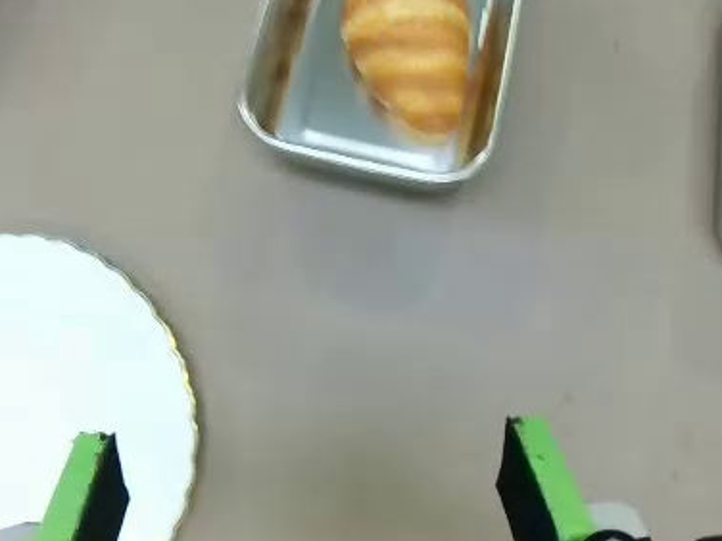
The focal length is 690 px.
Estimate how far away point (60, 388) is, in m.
0.36
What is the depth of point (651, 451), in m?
0.33
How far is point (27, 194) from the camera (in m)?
0.40
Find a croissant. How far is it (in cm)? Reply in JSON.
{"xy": [408, 18], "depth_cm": 33.8}
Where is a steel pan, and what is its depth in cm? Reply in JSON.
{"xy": [287, 68], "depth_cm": 37.6}
